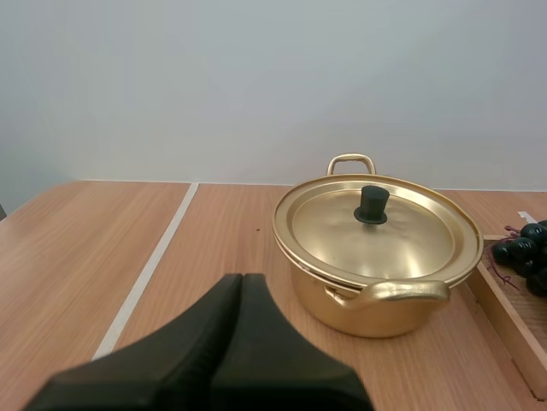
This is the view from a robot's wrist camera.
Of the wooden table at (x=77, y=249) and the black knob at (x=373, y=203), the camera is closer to the black knob.
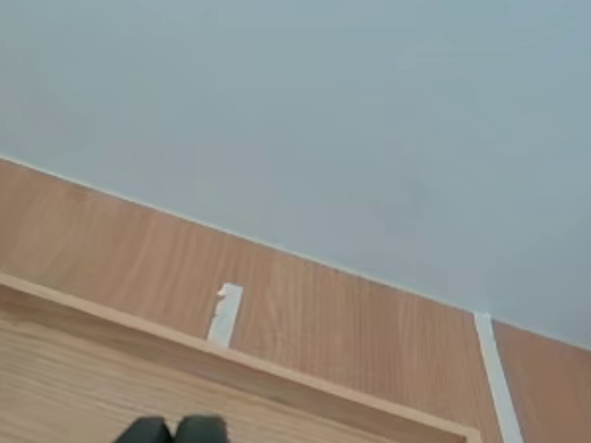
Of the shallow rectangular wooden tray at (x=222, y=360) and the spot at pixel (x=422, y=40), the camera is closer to the shallow rectangular wooden tray at (x=222, y=360).
